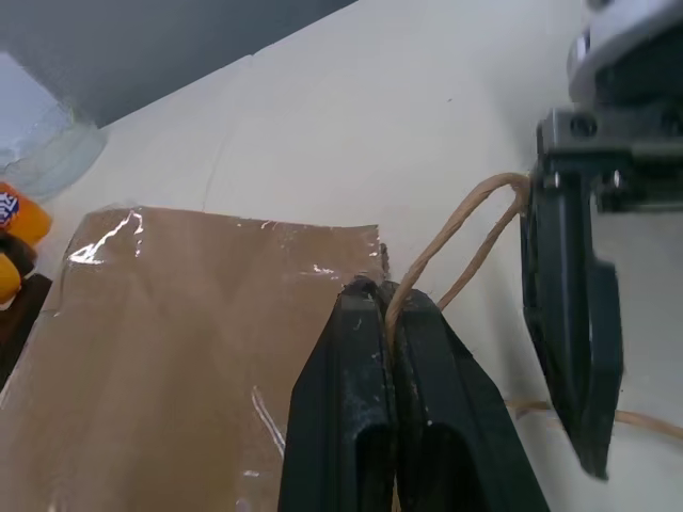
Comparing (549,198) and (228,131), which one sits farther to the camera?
(228,131)

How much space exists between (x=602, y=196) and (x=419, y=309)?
0.237 ft

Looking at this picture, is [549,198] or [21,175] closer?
[549,198]

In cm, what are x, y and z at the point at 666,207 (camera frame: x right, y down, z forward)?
(9.2, -1.5, 11.7)

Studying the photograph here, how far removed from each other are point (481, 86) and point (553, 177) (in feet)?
0.69

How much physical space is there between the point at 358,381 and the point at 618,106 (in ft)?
0.35

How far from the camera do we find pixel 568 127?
0.349 ft

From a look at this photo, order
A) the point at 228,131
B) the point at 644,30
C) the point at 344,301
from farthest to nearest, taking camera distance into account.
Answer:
the point at 228,131
the point at 644,30
the point at 344,301

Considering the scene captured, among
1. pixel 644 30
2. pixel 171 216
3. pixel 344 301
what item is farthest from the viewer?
pixel 171 216

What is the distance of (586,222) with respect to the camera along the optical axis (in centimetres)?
9.8

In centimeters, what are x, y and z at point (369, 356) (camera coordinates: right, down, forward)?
(0.5, 1.5, 6.7)

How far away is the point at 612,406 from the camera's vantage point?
0.09m

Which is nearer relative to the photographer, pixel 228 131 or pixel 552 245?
pixel 552 245

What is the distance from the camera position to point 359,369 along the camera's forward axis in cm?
6.5

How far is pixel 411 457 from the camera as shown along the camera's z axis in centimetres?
6.2

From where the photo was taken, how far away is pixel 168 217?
0.14 metres

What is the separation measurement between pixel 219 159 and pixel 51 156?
30.1 centimetres

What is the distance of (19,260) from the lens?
0.44 m

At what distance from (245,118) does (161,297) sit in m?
0.35

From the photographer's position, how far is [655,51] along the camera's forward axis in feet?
0.34

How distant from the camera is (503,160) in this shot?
0.771ft

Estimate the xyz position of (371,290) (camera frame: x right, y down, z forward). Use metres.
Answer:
(0.006, 0.006, 0.086)
